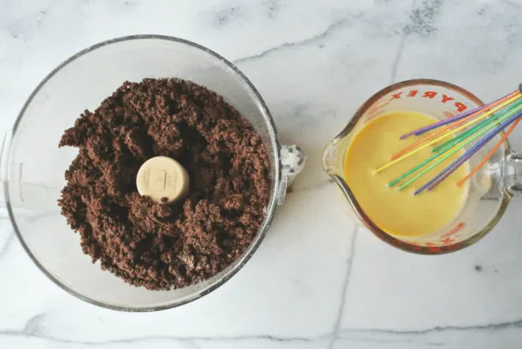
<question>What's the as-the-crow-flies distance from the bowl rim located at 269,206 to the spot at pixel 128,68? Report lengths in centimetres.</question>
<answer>About 16.4 cm</answer>
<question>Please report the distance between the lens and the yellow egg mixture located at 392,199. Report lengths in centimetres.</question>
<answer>About 60.0 cm</answer>
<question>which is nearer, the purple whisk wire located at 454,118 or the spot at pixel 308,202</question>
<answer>The purple whisk wire located at 454,118</answer>
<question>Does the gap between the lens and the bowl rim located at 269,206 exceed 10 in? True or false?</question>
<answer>True</answer>
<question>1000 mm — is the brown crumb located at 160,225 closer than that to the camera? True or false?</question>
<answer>True</answer>
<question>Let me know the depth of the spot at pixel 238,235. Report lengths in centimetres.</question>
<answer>About 57.0 cm</answer>
